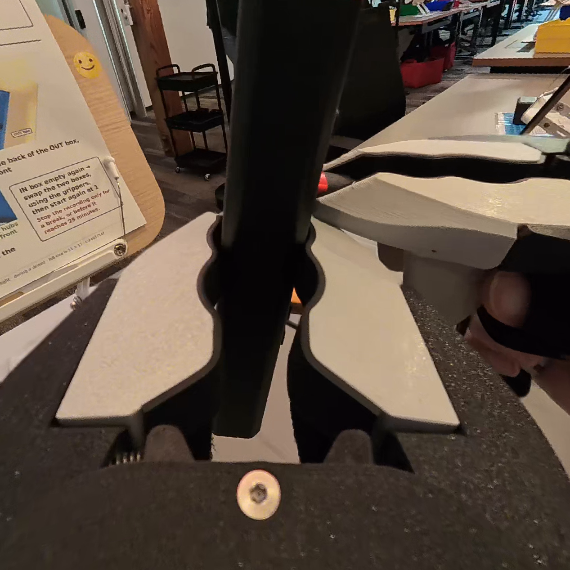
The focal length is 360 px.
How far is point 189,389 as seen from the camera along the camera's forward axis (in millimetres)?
69

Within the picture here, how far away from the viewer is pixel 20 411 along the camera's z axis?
0.063m

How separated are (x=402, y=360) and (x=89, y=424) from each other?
0.194 feet

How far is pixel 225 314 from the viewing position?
114mm

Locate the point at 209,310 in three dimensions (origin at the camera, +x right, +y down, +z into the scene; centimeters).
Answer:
(-1.8, 0.5, 8.4)

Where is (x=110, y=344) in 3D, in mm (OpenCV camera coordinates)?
(-37, 12, 75)

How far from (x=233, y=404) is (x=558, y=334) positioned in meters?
0.108

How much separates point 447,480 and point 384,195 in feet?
0.247

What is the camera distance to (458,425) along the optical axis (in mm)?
68

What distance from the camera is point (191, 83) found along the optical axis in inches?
83.23

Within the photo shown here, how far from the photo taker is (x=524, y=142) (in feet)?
0.488

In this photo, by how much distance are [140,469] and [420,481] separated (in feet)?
0.131

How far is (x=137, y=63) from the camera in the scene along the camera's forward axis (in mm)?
4025

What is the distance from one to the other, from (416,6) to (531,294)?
193.15 inches

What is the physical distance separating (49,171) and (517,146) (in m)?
0.347

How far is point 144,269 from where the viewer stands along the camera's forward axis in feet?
0.310

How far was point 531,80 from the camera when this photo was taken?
1.362 metres

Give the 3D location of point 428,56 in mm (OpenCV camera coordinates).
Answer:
(1656, -2713, 4037)
